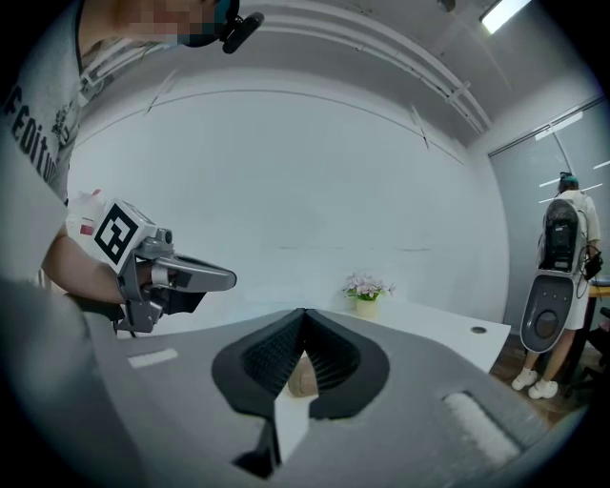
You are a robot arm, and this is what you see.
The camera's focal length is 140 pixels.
Q1. Would you say the spot at pixel [250, 209] lies more than 40 cm from where the camera is?
(a) No
(b) Yes
A1. b

Q2. please estimate depth for the spot at pixel [344, 164]
(a) 72.8 cm
(b) 41.6 cm
A2. a

Q3. How far away does the spot at pixel [251, 273] sit from the point where this was shot?
(a) 29.8 cm
(b) 60.7 cm
(c) 14.6 cm
(d) 123.7 cm
A3. b

Q4. Seen from the camera, which is farther off, the spot at pixel [173, 232] or the spot at pixel [324, 118]?
(a) the spot at pixel [173, 232]
(b) the spot at pixel [324, 118]
A4. b

